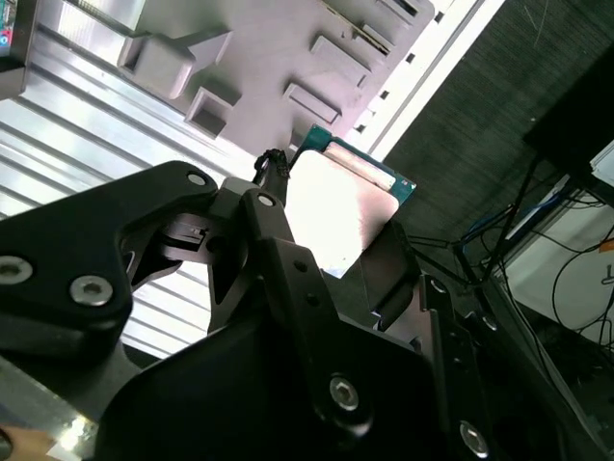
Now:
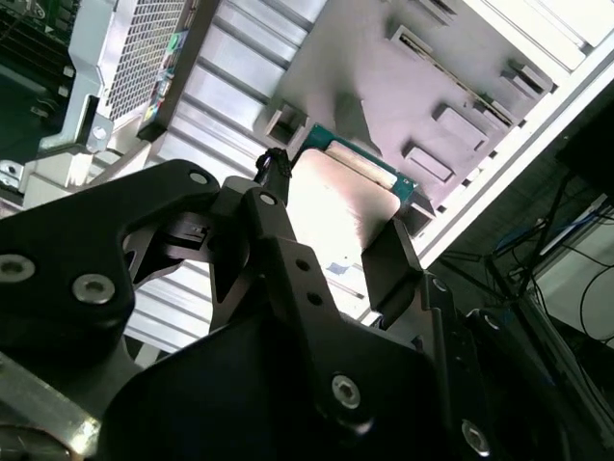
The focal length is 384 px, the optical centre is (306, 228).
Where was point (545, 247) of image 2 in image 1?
[510, 231]
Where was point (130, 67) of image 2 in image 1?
out of view
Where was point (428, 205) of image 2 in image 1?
hidden
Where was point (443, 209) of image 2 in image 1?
hidden
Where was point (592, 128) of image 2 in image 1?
[558, 109]
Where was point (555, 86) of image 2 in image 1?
[440, 14]
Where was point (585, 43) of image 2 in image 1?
out of view
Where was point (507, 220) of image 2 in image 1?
[477, 206]
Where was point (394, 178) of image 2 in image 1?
moved
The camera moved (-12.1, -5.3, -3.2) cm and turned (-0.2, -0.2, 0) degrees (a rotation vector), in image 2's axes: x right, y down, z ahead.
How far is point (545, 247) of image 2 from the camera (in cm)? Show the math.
In image 1: (510, 231)
Lens distortion: small
Without the rotation = (510, 231) rotated by (0.2, 0.2, 0) degrees = (512, 230)
Shift in x = 512 - 545 = -33 px
Pixels from centre = 512 - 306 = 206 px
Depth = (focal length * move right - pixels from centre * move ahead) / shift = (384 * (-12.1) - 206 * (-3.2)) / (-33) = (-4646.4 - (-659.2)) / (-33) = -3987.2 / (-33) = 120.8 cm
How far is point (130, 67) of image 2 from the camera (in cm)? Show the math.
In image 1: out of view, so can't triangulate
Depth: about 25.5 cm
